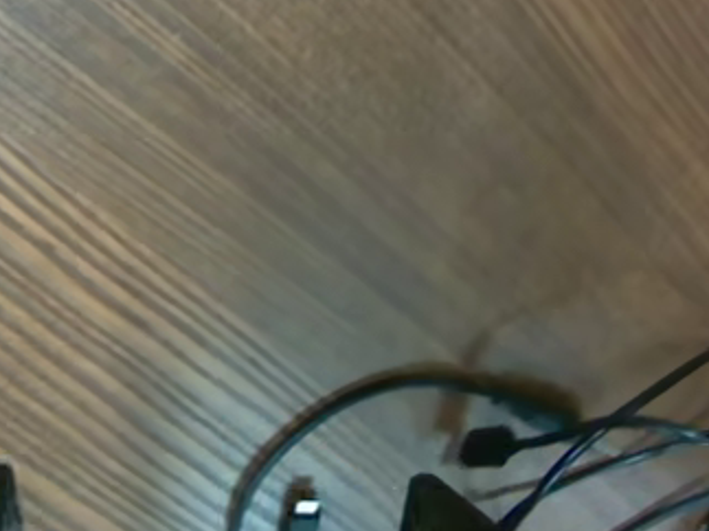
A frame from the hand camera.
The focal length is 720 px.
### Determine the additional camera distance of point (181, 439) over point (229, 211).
about 0.035 metres

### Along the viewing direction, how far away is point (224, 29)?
about 0.177 metres

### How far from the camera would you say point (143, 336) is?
about 0.213 metres

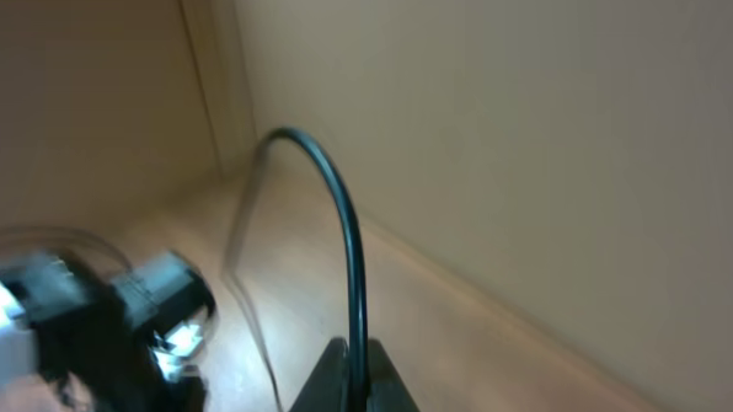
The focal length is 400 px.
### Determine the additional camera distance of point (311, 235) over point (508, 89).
about 0.323 metres

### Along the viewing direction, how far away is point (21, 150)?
about 0.656 metres

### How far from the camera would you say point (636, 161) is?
about 0.454 metres

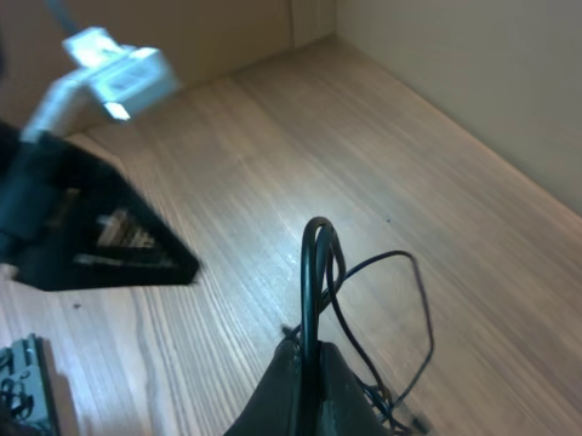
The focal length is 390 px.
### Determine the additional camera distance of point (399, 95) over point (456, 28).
about 0.147 metres

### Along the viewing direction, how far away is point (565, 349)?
about 0.455 metres

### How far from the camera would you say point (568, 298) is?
about 0.491 metres

